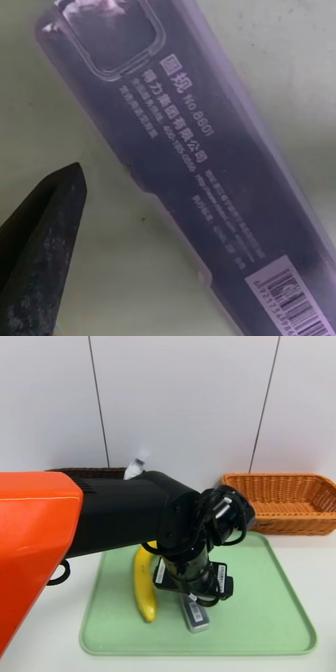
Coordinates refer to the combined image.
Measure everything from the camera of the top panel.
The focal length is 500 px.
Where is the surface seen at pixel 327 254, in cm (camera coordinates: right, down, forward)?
(4.3, 2.3, 12.7)

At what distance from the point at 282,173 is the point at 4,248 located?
0.066m

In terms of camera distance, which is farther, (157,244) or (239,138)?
(157,244)

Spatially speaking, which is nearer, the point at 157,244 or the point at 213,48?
the point at 213,48

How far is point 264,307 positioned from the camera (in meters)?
0.132

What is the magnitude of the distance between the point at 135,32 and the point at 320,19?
0.048 metres

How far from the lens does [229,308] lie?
0.132 meters

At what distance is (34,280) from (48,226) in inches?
0.49

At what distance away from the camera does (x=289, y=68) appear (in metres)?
0.128

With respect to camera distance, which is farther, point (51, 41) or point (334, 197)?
point (334, 197)

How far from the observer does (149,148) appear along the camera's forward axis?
120 millimetres

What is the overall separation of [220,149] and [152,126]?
17 mm

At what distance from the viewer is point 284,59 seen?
12.7 centimetres

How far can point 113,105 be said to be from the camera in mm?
117

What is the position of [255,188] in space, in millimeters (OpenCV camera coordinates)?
(22, 5, 122)

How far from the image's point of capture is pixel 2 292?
8.4 cm

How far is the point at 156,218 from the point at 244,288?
31 millimetres

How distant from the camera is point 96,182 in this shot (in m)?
0.137

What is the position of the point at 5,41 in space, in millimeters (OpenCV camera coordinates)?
(-39, -30, 128)

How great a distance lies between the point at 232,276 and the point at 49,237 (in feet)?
0.170

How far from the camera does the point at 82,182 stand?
12.8 centimetres
